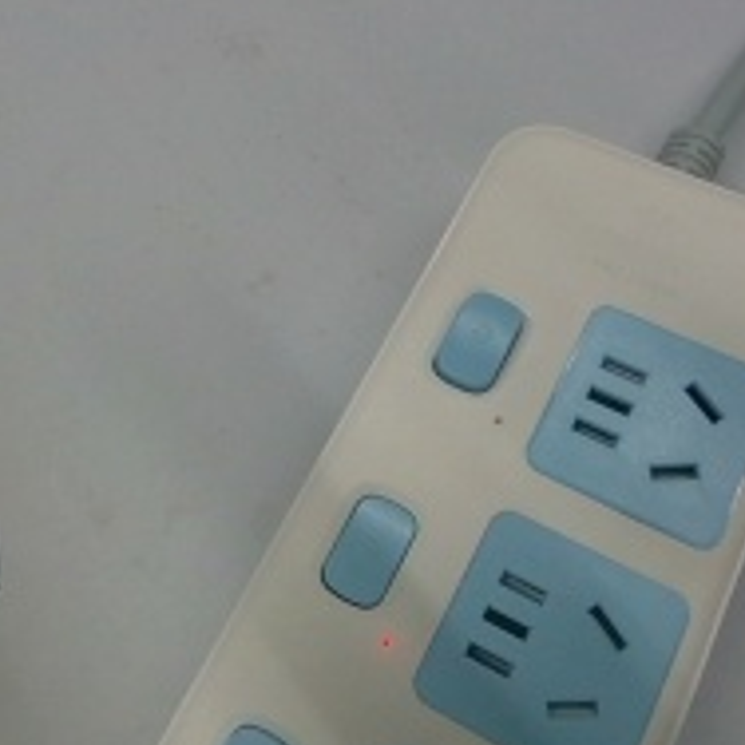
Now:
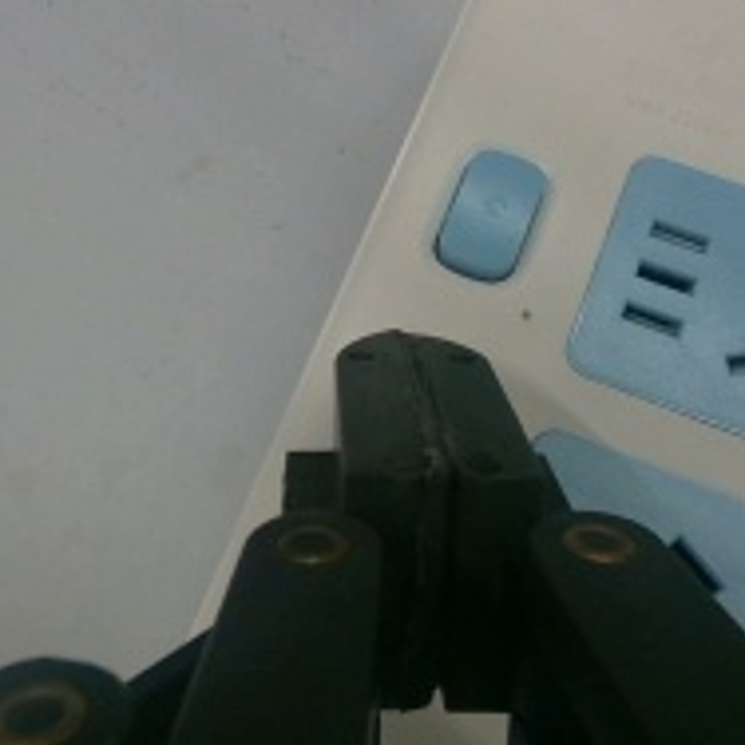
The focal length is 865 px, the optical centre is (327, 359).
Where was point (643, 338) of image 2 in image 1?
[587, 447]
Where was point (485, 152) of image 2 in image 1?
[479, 294]
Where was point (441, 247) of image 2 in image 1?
[439, 363]
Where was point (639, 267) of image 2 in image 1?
[590, 391]
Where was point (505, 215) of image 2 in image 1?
[489, 343]
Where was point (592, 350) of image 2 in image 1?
[546, 453]
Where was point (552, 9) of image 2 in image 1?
[543, 187]
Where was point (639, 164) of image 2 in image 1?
[598, 312]
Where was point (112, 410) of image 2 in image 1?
[177, 466]
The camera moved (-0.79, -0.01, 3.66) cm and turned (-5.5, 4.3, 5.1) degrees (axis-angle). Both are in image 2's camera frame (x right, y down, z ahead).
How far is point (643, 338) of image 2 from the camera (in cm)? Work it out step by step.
Same point in image 1: (587, 447)
Lens distortion: small
Without the rotation = (587, 447) rotated by (5.5, -4.3, -5.1) degrees = (520, 343)
Disparity in x = 520 - 643 = -123 px
Pixels from centre = 520 - 327 = 193 px
Depth = (focal length * move right - pixels from centre * move ahead) / disparity = (865 * (-0.79) - 193 * 3.66) / (-123) = (-683.35 - 706.38) / (-123) = -1389.73 / (-123) = 11.3 cm
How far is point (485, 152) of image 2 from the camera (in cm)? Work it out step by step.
Same point in image 1: (479, 294)
Lens distortion: small
Without the rotation = (479, 294) rotated by (5.5, -4.3, -5.1) degrees = (404, 200)
Disparity in x = 404 - 485 = -81 px
Pixels from centre = 404 - 327 = 77 px
Depth = (focal length * move right - pixels from centre * move ahead) / disparity = (865 * (-0.79) - 77 * 3.66) / (-81) = (-683.35 - 281.82) / (-81) = -965.17 / (-81) = 11.9 cm
